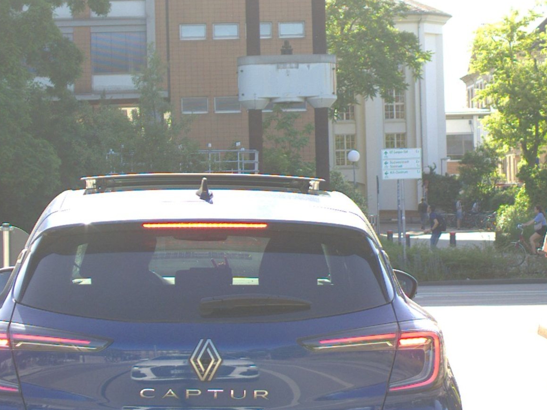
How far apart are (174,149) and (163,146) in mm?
280

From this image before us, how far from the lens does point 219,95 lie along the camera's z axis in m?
79.6

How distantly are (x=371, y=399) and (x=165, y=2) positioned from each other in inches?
2969

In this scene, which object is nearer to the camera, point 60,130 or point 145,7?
point 60,130

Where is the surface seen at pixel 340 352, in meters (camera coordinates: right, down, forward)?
(0.21, 0.45, 4.98)

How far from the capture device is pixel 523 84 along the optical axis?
252 ft

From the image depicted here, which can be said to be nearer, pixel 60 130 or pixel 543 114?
pixel 60 130

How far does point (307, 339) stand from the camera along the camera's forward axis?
4.96 m

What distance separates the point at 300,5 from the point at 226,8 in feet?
12.0

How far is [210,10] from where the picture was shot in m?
79.6

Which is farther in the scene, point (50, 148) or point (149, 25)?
point (149, 25)

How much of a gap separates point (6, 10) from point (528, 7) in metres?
27.0

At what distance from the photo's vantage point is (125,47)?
79595mm

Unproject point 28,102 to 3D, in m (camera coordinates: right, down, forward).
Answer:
(-8.02, -3.34, 52.76)

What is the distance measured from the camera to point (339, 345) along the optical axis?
493 cm

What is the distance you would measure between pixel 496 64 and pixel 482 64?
2.31ft

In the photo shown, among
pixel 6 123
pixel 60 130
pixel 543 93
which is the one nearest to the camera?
pixel 6 123

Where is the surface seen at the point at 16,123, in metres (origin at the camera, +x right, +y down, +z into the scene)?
(-8.39, -2.64, 52.57)

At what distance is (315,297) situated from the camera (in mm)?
4924

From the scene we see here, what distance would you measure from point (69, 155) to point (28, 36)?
13.8 feet

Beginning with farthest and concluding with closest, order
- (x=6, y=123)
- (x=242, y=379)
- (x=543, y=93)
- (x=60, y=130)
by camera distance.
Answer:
1. (x=543, y=93)
2. (x=60, y=130)
3. (x=6, y=123)
4. (x=242, y=379)

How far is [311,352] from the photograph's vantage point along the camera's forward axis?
492cm

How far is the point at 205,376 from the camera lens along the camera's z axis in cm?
477
